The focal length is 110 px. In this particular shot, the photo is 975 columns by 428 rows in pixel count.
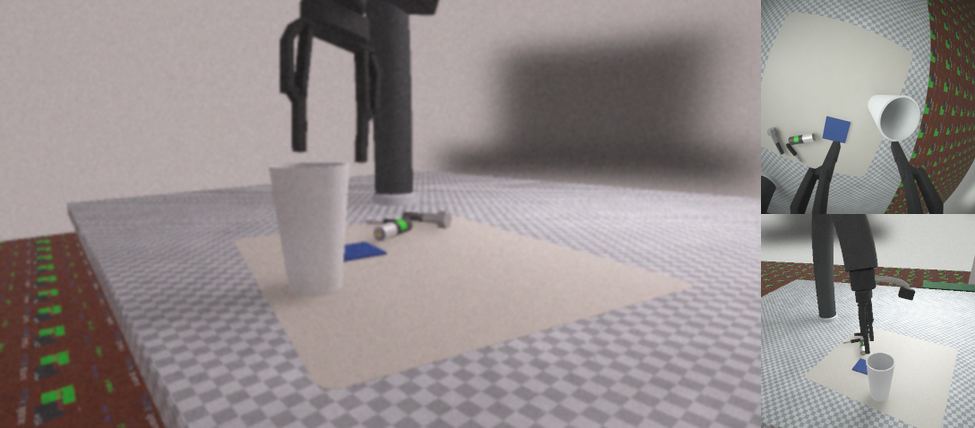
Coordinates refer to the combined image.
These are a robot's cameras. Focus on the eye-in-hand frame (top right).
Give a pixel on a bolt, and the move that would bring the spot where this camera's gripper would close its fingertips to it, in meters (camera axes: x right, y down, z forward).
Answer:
(774, 139), offset (-0.236, 0.030, 0.056)

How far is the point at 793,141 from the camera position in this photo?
8.34 inches

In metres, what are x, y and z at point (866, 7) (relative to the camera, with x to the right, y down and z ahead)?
(-0.004, -0.256, 0.201)

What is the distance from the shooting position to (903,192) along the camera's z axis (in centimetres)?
150.1

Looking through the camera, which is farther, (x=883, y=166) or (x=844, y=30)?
(x=883, y=166)

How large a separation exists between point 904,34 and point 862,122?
25.7cm

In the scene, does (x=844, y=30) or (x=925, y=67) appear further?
(x=925, y=67)

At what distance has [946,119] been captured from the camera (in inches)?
52.01

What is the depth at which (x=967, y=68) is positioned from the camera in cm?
126.7

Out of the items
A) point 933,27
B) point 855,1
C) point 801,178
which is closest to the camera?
point 855,1

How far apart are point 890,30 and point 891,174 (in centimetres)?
44.1

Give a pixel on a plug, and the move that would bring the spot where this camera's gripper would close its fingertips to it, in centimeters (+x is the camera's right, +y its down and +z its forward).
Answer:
(793,151), offset (-19.4, 6.6, 8.1)

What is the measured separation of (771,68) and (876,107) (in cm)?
26.6

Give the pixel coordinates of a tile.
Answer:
[836,129]

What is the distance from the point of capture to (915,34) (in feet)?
0.797

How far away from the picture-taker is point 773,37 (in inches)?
6.43

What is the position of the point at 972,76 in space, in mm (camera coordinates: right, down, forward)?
(1951, -576, 1335)

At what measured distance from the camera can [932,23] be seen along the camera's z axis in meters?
0.974

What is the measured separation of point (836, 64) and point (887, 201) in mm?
578

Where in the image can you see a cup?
[895,115]

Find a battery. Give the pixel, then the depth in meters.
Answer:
[802, 139], 0.216 meters

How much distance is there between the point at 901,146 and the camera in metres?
0.305
